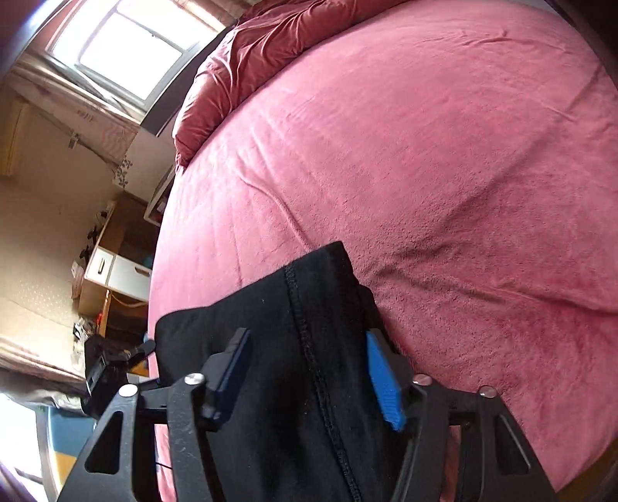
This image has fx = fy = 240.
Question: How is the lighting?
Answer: Daylight comes in through the windows, which look overexposed, while the rest of the room is dimmer.

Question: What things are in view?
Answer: A bed with a pink cover, a dark piece of clothing, gripper fingers, a wooden desk with white drawers, curtains and windows are in view.

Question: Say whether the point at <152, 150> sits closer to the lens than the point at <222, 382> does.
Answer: no

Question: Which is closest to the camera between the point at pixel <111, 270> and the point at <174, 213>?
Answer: Should be the point at <174, 213>.

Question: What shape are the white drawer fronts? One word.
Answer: Rectangular

